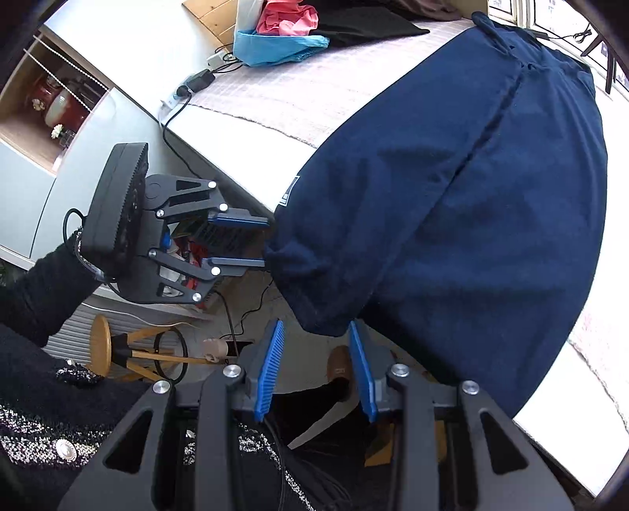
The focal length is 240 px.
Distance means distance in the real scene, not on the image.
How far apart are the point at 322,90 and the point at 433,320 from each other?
1.018 ft

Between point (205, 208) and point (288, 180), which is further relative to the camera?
point (288, 180)

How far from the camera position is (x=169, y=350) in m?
1.23

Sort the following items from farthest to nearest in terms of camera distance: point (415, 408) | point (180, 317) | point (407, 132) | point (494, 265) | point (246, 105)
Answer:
point (180, 317) > point (246, 105) > point (407, 132) > point (494, 265) > point (415, 408)

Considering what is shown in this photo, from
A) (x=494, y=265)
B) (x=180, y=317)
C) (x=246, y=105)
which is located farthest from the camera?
(x=180, y=317)

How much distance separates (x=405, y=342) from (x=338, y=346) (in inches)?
30.30

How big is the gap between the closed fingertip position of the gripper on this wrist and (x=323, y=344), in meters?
0.84

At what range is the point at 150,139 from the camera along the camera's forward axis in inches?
20.85

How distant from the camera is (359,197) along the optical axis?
18.5cm

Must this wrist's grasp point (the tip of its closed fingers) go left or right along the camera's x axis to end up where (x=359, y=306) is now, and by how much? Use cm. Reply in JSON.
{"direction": "right", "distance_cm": 3.1}

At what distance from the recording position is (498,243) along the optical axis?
138 millimetres

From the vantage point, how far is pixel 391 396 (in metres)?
0.07

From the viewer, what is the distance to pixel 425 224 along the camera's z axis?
0.16 meters

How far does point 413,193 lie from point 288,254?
107mm

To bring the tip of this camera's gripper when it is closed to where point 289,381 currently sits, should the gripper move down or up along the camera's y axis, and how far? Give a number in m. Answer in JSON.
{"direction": "down", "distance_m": 0.453}

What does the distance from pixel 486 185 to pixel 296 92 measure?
0.28m

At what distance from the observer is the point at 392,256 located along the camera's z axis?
0.535 ft

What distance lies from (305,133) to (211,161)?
0.15 m

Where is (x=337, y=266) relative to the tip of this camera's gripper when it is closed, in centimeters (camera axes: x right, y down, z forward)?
(1.5, -3.5, 5.0)

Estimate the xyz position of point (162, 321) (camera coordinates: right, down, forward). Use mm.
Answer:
(-826, 312, 1099)

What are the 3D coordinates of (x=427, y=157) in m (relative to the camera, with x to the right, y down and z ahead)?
(0.093, -0.089, 0.172)

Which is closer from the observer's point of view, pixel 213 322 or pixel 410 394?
pixel 410 394

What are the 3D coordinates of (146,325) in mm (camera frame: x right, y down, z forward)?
(-898, 328, 1036)

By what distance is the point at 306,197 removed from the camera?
19.9cm

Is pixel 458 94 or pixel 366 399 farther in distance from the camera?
pixel 458 94

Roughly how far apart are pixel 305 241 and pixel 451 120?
18.2 centimetres

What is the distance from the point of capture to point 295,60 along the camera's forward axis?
1.053 ft
